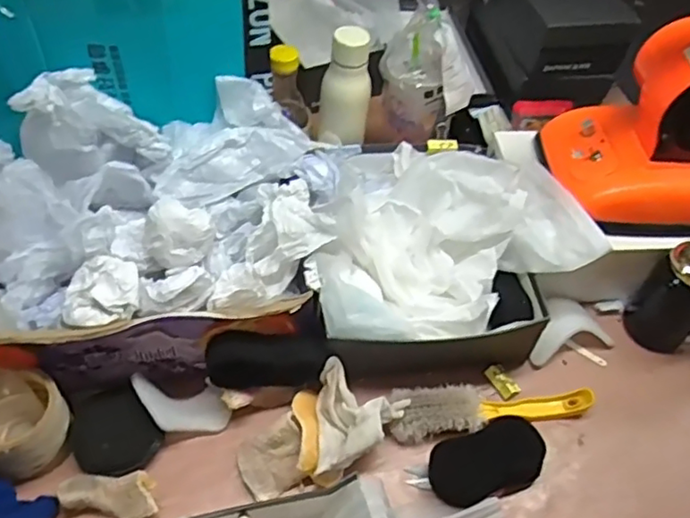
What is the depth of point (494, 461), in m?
0.651
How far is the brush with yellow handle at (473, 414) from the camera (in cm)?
71.7
